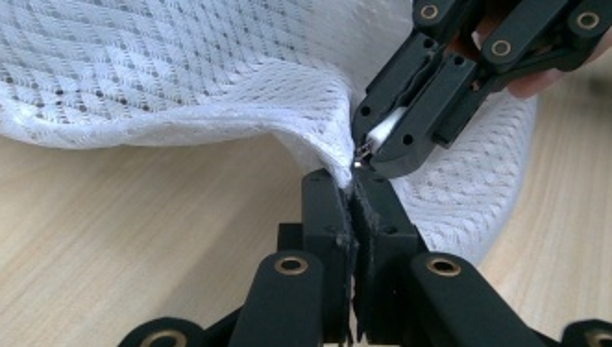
Looking at this photo, what's the depth of pixel (400, 96)?

4.7 in.

Quick one: depth of pixel (391, 163)?

4.4 in.

Judging from the image, how far is pixel (577, 298) from pixel (540, 296)?

0.7 in.

checking depth order, pixel (333, 192) or pixel (566, 115) nearer the camera?

Pixel (333, 192).

Which sits further from the lens, pixel (577, 298) or pixel (333, 320)?

Pixel (577, 298).

Looking at this photo, what's the depth of pixel (540, 296)?

6.5 in.

